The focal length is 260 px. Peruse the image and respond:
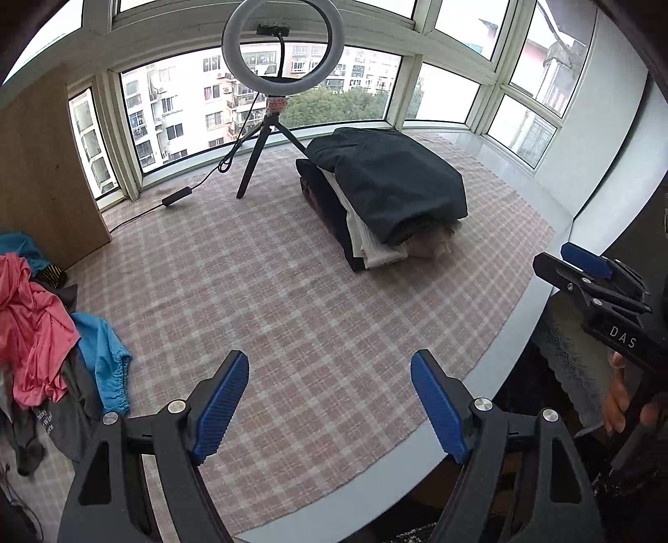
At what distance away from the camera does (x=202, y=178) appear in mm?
517

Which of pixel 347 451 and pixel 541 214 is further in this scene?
pixel 541 214

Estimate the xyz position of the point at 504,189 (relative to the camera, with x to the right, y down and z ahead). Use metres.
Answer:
(0.623, -0.334, 0.729)

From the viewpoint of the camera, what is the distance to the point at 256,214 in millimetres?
467

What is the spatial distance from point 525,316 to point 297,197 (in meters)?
0.542

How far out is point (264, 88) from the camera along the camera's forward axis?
1.138ft

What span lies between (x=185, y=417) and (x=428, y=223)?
0.398m

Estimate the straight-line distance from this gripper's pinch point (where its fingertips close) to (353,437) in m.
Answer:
0.219

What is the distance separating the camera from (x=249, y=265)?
0.401m

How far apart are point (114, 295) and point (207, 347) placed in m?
0.217

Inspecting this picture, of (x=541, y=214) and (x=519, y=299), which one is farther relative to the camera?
(x=541, y=214)

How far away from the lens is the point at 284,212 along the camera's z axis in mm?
480

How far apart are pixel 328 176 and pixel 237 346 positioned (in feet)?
1.027

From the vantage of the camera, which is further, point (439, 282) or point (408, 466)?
point (439, 282)

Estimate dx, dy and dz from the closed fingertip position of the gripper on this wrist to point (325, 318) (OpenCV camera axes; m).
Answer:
(-0.009, 0.017, 0.237)

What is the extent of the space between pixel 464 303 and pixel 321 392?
293mm

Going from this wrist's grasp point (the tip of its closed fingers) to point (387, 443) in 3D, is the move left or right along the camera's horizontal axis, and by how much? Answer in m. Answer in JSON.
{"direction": "right", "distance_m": 0.071}

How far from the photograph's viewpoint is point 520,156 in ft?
3.396

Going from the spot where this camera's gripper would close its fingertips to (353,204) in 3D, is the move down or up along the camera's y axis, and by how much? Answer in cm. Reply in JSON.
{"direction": "up", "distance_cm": 15.4}

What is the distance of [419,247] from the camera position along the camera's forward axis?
0.421m

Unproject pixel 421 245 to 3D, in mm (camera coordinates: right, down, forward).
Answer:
(154, -64, 419)

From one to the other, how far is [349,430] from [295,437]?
0.223ft

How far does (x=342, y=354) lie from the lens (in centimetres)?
34.0

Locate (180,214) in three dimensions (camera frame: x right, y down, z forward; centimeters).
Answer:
(-31.0, -13.9, 44.6)

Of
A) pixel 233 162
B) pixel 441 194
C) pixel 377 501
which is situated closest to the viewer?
pixel 377 501

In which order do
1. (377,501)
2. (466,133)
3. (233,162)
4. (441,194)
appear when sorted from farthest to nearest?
1. (466,133)
2. (233,162)
3. (441,194)
4. (377,501)

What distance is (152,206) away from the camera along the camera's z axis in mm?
450
